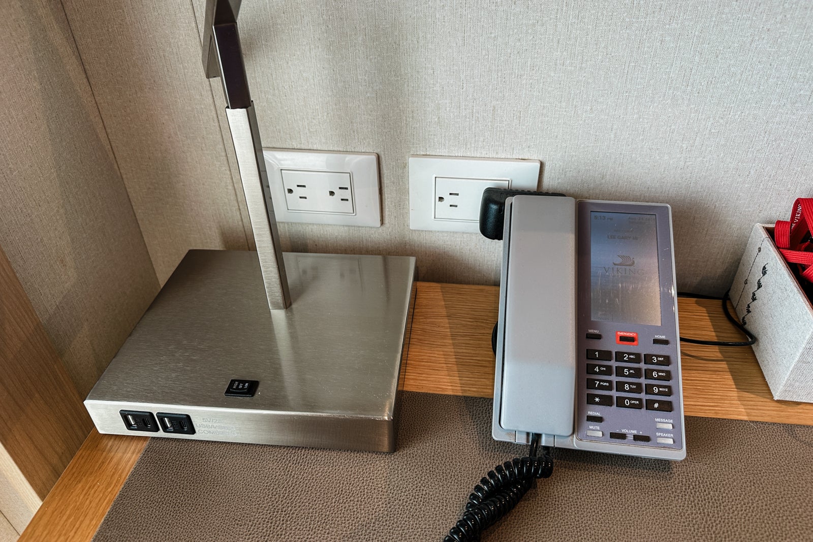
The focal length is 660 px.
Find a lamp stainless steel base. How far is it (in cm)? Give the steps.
Pixel: (270, 348)
Edge pixels: (104, 372), (406, 336)
Size in the image = sqrt((406 - 104)^2 + (372 - 336)^2) = 304 px
Physical size: about 25.5 cm
Distance = focal length * physical size / size in the image = 660 * 25.5 / 304 = 55.4 cm
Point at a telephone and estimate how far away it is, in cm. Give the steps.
Pixel: (585, 325)
Edge pixels: (561, 196), (612, 452)
Size in the image = sqrt((612 - 561)^2 + (452 - 196)^2) = 261 px
Physical size: about 19.8 cm
Distance = focal length * physical size / size in the image = 660 * 19.8 / 261 = 50.1 cm
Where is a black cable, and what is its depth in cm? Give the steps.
Pixel: (727, 316)
Edge pixels: (678, 292), (750, 345)
Size in the image = sqrt((750 - 678)^2 + (345 - 292)^2) = 89 px
Physical size: about 7.8 cm
Distance = focal length * physical size / size in the image = 660 * 7.8 / 89 = 57.8 cm
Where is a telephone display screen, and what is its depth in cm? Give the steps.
Pixel: (624, 268)
Edge pixels: (620, 213), (629, 322)
Size in the image = sqrt((629 - 620)^2 + (322 - 213)^2) = 109 px
Physical size: about 8.8 cm
Distance = focal length * physical size / size in the image = 660 * 8.8 / 109 = 53.3 cm
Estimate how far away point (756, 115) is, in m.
0.54
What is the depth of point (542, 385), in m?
0.47
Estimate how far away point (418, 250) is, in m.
0.67
